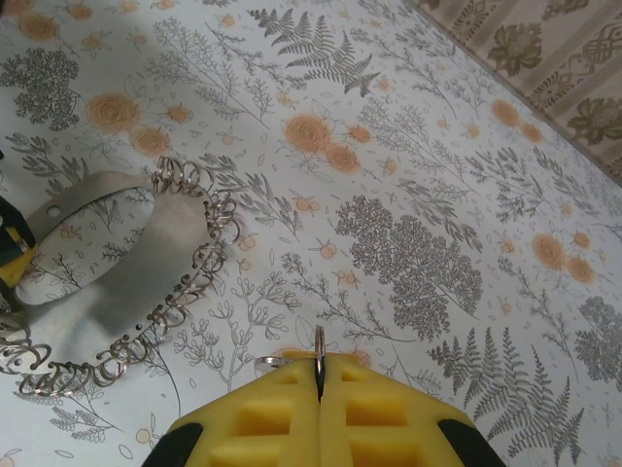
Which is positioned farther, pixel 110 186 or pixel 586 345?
pixel 586 345

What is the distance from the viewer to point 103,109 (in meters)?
0.319

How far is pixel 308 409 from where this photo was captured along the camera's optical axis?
0.218 ft

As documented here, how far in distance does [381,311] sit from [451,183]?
0.166 m

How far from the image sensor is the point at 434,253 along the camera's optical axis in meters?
0.359

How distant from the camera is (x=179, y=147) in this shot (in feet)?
1.067

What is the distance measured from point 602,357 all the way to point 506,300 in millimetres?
114

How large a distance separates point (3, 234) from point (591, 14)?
0.584 meters

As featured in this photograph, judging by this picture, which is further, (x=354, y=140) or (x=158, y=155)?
(x=354, y=140)

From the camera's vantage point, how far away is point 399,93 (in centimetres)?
42.8

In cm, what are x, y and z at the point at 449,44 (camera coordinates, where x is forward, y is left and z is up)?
(48.9, -17.6, 24.5)

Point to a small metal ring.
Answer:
(318, 345)

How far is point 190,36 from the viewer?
14.72 inches

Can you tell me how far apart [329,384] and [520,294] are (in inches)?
14.02

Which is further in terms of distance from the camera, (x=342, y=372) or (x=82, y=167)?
(x=82, y=167)

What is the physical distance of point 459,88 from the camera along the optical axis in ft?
1.512

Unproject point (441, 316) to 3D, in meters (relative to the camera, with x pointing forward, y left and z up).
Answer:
(0.336, -0.113, -0.074)

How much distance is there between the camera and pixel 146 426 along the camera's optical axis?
244 mm
